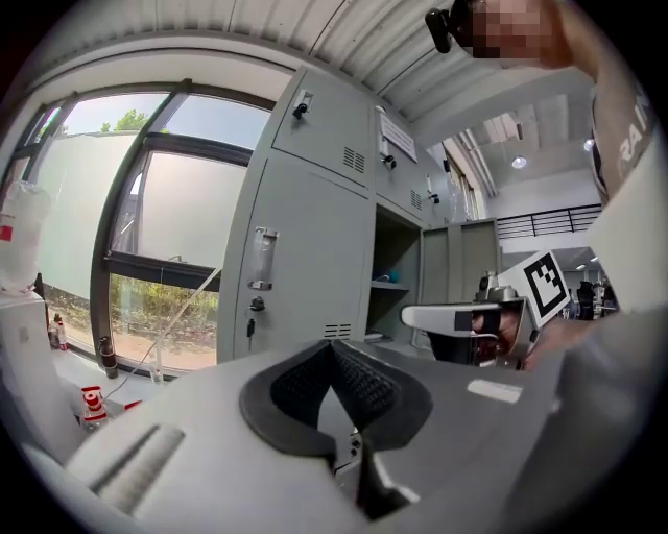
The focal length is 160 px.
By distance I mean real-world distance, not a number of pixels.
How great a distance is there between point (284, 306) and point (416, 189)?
62.1 cm

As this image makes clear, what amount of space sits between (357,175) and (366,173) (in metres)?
0.04

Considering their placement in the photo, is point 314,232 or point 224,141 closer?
point 314,232

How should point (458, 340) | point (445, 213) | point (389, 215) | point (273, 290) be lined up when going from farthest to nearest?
point (445, 213), point (389, 215), point (273, 290), point (458, 340)

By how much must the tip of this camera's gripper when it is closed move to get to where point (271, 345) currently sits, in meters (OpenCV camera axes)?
(-0.120, 0.093, 0.151)

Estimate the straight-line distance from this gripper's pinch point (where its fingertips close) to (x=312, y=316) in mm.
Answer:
206

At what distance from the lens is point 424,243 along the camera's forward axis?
0.53 meters

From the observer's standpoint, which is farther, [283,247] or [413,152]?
[413,152]

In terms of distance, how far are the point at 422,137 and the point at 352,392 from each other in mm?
2066

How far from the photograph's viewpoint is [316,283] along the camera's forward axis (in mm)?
313

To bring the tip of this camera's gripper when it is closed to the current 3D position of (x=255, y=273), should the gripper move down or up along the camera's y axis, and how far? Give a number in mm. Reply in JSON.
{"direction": "up", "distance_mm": 40}

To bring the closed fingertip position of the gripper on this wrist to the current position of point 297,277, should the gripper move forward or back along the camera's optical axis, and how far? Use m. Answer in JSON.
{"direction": "forward", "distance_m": 0.184}

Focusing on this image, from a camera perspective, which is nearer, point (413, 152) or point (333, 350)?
point (333, 350)

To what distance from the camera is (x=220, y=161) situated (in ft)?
2.71

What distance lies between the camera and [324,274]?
322 millimetres

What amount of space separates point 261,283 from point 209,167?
113.4 centimetres

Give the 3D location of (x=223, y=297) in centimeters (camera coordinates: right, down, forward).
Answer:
(-18.0, 5.2, 22.8)

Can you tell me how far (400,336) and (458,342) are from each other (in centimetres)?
46.0

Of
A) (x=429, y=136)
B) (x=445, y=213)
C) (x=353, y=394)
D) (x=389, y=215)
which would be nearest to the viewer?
(x=353, y=394)

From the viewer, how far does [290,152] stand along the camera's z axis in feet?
0.97

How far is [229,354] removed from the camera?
0.731ft

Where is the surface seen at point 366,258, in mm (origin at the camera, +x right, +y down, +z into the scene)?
(84, -20, 383)

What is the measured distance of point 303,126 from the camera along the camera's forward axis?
311 mm

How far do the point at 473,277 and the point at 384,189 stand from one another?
1.255ft

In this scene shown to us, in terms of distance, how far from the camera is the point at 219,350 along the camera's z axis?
21.5cm

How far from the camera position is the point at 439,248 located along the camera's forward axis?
0.48 m

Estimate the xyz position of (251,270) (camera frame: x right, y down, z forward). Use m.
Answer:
(-0.140, 0.008, 0.253)
